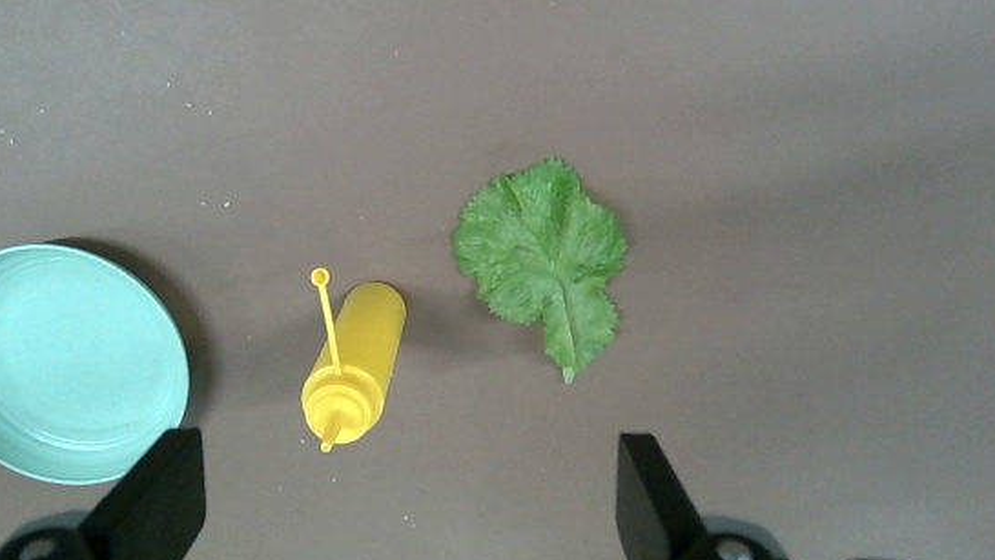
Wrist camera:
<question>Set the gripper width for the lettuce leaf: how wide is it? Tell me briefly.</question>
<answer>5.8 in, roughly.</answer>
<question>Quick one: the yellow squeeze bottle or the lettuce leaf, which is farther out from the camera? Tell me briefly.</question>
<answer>The lettuce leaf, I'd say.</answer>
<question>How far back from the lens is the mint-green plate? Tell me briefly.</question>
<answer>The camera is 21.6 in from the mint-green plate.</answer>
